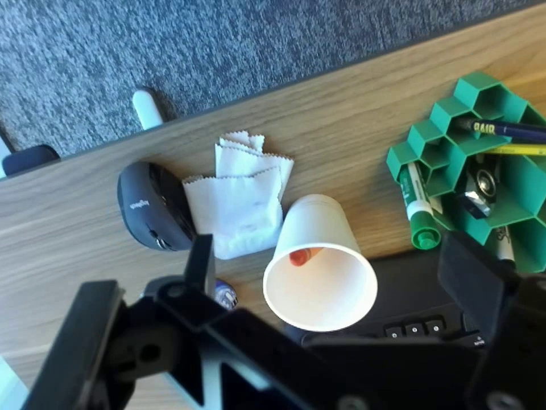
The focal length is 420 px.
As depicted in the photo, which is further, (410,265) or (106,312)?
(410,265)

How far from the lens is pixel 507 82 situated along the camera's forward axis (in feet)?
1.136

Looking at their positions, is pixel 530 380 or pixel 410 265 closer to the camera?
pixel 530 380

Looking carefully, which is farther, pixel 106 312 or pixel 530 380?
pixel 106 312

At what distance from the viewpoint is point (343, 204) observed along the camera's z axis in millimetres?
411

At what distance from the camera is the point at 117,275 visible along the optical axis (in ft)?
1.562

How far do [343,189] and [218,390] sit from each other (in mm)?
320

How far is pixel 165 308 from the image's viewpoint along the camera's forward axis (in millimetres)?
106

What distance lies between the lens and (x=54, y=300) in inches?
19.94

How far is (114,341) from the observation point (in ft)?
0.328

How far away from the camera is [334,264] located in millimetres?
366

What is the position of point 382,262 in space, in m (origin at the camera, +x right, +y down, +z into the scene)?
(0.111, 0.058, 0.430)

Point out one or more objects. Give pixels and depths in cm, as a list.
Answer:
- pen [408, 191]: 33.0 cm
- cup [314, 222]: 34.9 cm
- yellow pencil [544, 150]: 28.6 cm

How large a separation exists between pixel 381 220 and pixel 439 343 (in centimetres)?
32.6

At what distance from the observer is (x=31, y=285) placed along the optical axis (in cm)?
49.9

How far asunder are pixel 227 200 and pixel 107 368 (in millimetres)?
319

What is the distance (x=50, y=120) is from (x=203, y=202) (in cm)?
100.4

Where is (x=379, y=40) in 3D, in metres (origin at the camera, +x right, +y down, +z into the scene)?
(0.252, -0.392, 1.008)
